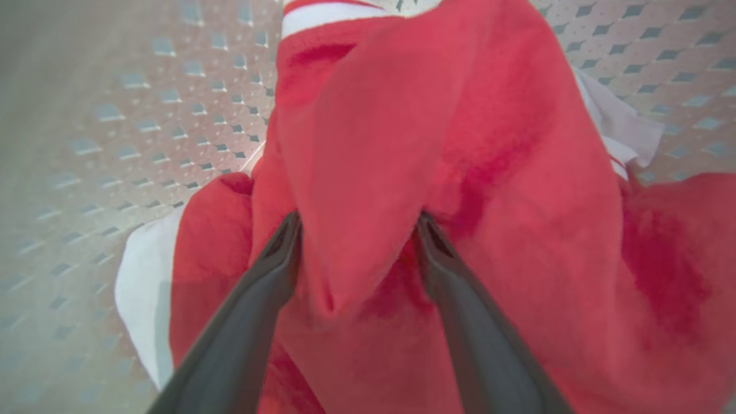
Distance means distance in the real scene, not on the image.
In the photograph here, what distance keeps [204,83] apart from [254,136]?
60 millimetres

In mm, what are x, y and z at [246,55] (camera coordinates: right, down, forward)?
(-53, -61, 120)

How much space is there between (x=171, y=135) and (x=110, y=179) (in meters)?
0.028

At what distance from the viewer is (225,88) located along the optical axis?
4.89 inches

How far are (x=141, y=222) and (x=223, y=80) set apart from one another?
0.081 m

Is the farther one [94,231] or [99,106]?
[94,231]

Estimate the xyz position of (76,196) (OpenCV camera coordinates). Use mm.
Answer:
(-109, 0, 99)

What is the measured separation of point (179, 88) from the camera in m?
0.106

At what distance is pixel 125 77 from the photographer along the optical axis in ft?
0.282

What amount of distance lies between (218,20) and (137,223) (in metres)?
0.102

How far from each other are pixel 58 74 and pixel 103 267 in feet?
0.293

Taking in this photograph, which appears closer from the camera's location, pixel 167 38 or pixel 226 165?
pixel 167 38

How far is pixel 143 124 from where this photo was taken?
0.104 meters

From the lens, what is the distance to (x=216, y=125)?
0.138 meters

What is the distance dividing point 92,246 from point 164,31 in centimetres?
9.5

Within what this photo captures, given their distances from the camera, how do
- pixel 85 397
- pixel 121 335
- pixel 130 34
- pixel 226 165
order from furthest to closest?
1. pixel 226 165
2. pixel 121 335
3. pixel 85 397
4. pixel 130 34

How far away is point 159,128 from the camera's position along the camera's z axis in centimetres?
11.1

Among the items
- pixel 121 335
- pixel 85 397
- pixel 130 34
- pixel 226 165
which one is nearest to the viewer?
pixel 130 34

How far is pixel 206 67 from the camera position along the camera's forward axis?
108 mm

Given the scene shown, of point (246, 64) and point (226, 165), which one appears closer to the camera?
point (246, 64)

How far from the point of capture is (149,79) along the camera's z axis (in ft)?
0.305

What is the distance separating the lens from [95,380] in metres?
0.106

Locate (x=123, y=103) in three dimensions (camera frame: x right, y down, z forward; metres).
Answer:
(-0.083, -0.032, 0.092)
